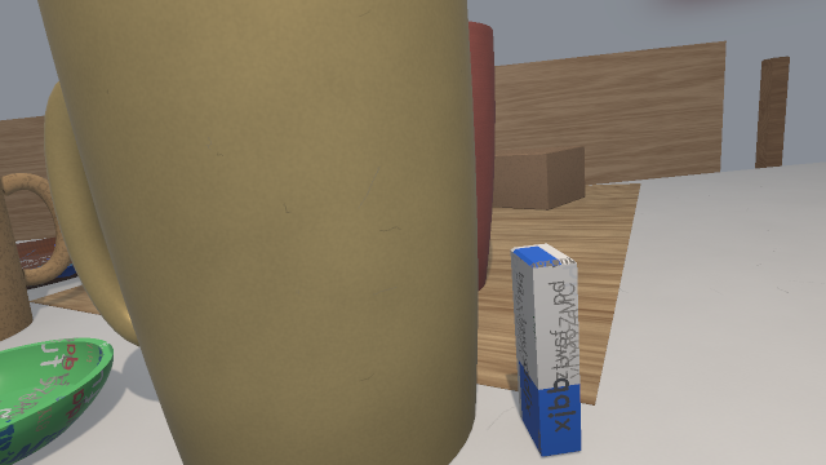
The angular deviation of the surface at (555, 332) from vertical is 0 degrees.
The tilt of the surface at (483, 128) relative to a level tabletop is 86 degrees.
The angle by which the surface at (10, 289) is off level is 87 degrees.
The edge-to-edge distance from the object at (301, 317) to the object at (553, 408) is 0.009 m.
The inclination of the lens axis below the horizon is 12 degrees.
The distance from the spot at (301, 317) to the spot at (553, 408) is 0.066 m.
